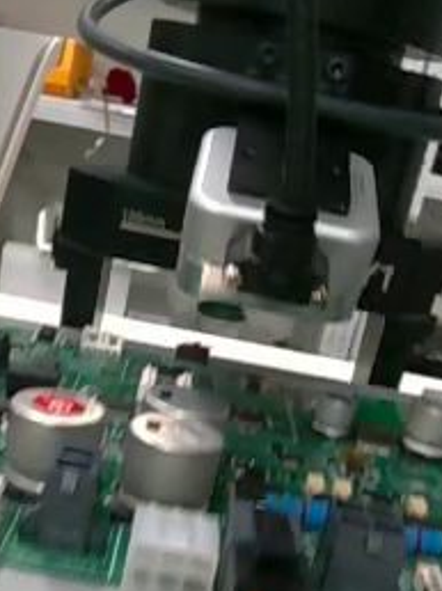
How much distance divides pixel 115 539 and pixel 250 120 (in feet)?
0.366

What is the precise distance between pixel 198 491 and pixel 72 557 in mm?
28

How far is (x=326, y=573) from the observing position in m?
0.140

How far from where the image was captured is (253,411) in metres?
0.230

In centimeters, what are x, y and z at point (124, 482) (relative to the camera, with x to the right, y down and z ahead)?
(-1.8, 3.5, 16.3)

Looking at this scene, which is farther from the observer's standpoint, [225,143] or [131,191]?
[131,191]

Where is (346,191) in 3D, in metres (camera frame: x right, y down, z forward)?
(0.026, -0.021, 0.196)

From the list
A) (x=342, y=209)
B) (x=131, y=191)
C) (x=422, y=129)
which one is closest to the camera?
(x=342, y=209)

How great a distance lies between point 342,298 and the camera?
0.189m

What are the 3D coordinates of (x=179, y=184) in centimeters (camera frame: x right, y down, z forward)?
(-1.2, -3.0, 26.0)

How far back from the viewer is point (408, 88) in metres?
0.241

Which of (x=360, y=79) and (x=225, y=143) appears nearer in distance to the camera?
(x=225, y=143)

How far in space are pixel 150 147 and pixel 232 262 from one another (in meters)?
0.095

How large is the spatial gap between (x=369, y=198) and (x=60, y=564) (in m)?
0.104

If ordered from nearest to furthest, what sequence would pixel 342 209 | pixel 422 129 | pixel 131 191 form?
1. pixel 342 209
2. pixel 422 129
3. pixel 131 191

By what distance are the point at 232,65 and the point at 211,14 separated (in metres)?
0.020

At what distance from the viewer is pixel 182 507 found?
0.522 feet

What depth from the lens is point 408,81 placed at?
0.791ft

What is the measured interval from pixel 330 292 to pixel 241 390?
67 millimetres

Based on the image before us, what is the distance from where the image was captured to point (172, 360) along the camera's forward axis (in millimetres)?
268

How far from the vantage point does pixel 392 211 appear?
0.247 metres

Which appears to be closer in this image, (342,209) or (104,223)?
(342,209)

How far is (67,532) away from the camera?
0.471 feet
